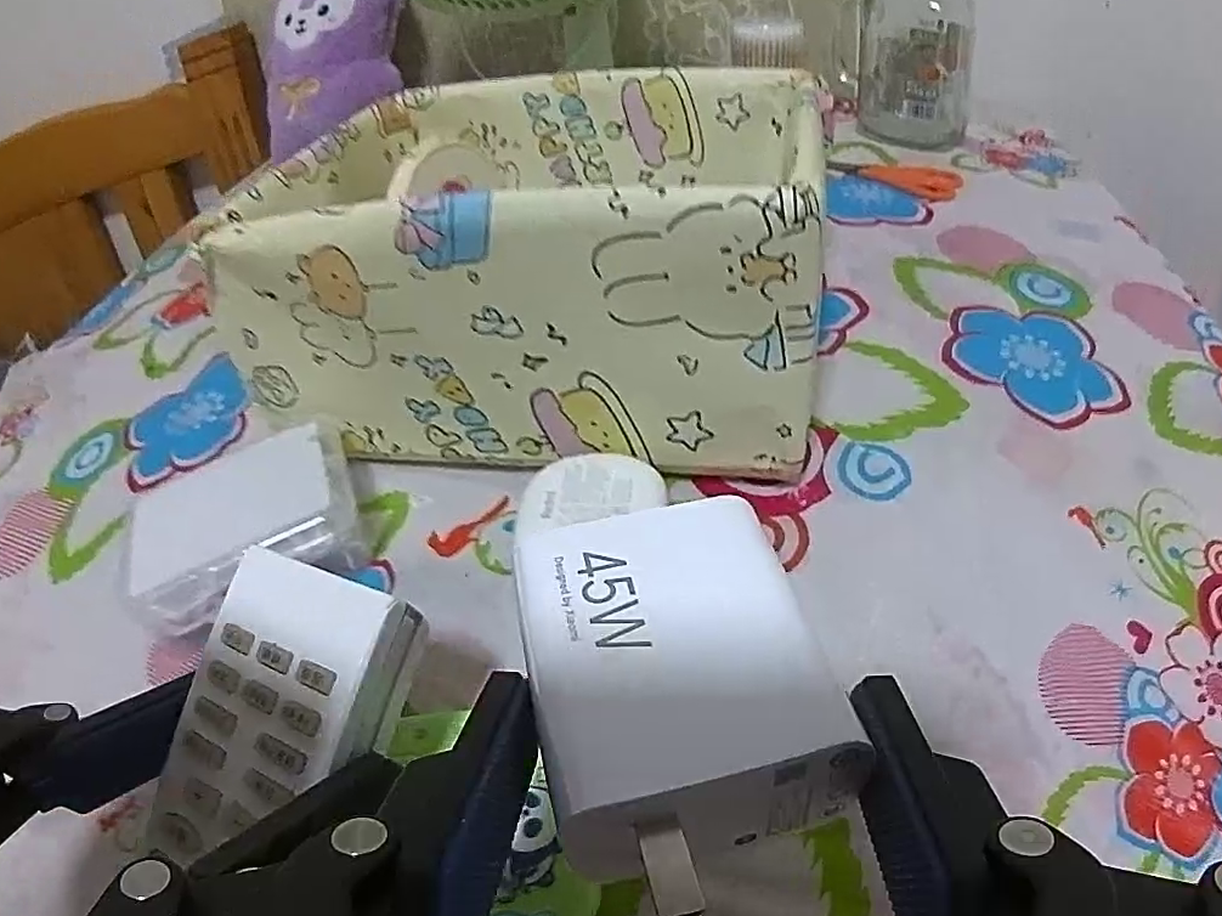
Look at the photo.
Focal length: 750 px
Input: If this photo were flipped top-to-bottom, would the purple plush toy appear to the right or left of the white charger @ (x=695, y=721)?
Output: Left.
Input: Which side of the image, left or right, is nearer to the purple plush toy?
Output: Left.
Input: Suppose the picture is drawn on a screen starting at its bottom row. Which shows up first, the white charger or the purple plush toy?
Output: The white charger.
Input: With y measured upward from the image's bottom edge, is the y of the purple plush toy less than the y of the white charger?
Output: No.
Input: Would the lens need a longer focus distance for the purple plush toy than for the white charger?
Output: Yes.
